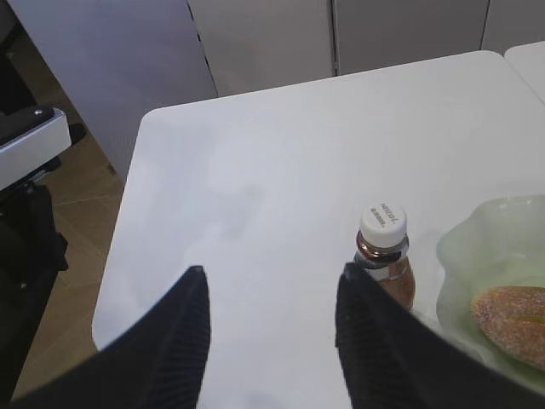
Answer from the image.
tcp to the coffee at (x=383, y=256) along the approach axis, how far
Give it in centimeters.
~15.5 cm
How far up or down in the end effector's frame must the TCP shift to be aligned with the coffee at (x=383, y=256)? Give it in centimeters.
9.8 cm down
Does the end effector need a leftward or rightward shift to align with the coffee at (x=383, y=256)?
Right
